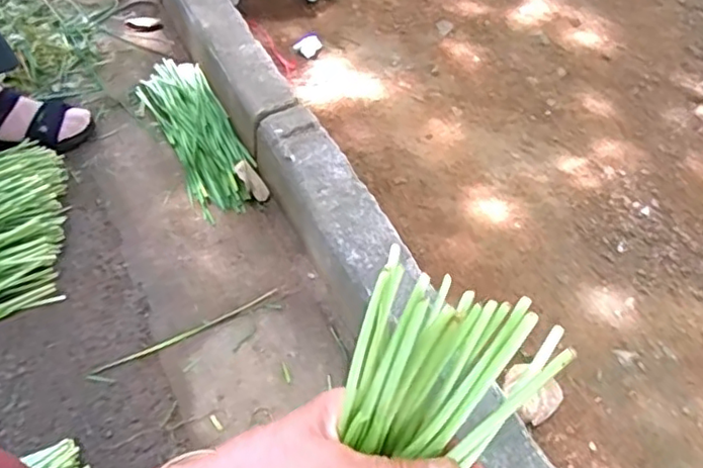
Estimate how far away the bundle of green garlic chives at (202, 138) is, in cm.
110.7
